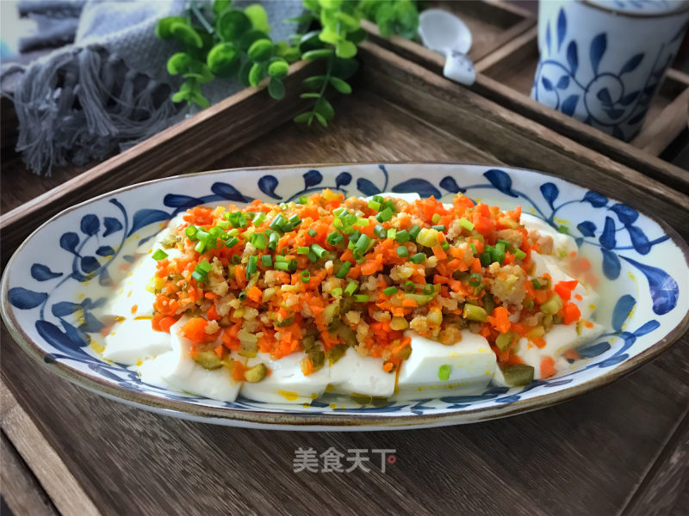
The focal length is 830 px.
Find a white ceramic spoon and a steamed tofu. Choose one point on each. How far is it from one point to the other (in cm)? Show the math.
White ceramic spoon: at (449, 43), depth ~ 54.4 cm
Steamed tofu: at (445, 367), depth ~ 33.3 cm
Difference across the image ~ 18.7 cm
Depth difference = 54.4 - 33.3 = 21.1 cm
Distance = sqrt(difference across the image**2 + depth difference**2) = sqrt(18.7**2 + 21.1**2) = 28.2 cm
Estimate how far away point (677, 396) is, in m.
0.361
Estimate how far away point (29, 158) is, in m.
0.471
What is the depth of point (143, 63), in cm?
50.7
